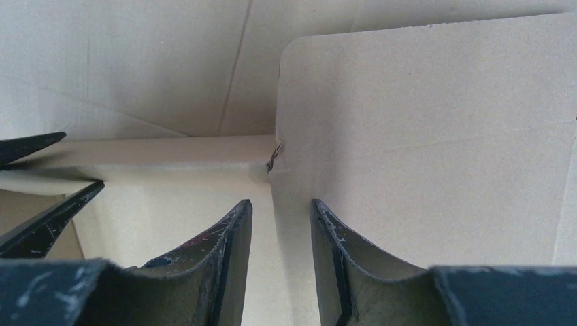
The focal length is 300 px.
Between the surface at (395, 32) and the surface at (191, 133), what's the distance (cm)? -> around 14.1 centimeters
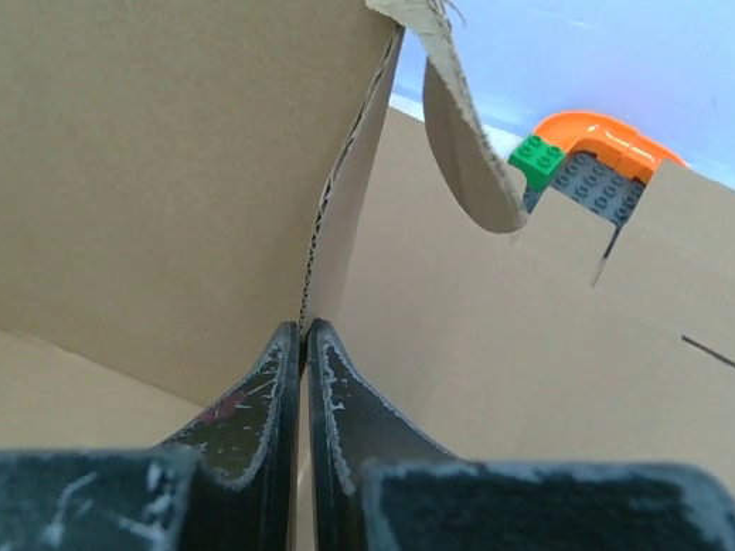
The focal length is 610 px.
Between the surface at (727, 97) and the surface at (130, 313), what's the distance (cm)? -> around 44.9 centimeters
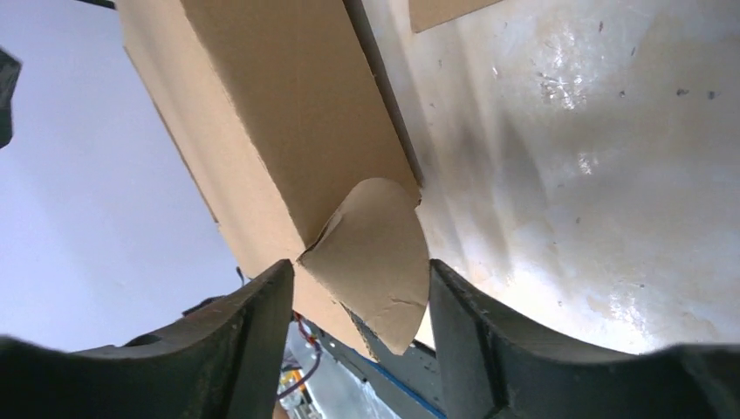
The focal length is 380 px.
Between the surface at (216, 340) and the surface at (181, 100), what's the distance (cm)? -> around 19.9 centimeters
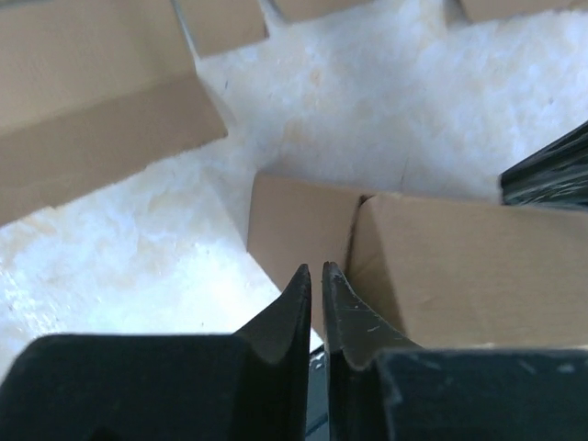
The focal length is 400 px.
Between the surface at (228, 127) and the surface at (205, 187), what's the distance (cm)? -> around 4.9 centimeters
